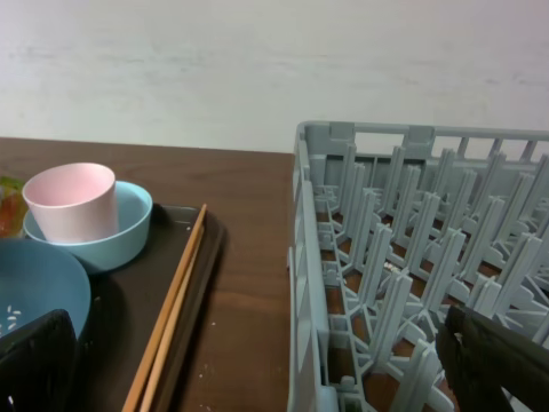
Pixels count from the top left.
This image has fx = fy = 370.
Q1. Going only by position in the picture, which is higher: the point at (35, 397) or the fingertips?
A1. the fingertips

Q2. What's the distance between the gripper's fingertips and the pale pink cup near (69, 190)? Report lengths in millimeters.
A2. ~307 millimeters

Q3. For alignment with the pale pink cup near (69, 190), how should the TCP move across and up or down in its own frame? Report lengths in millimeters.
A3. 172 millimeters to the left, then 61 millimeters down

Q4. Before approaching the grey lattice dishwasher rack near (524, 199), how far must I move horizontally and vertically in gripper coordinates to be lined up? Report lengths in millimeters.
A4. 298 millimeters to the right, then 92 millimeters down

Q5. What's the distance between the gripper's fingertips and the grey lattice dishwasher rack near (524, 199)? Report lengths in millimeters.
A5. ~432 millimeters

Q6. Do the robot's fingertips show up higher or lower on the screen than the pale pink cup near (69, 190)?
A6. lower

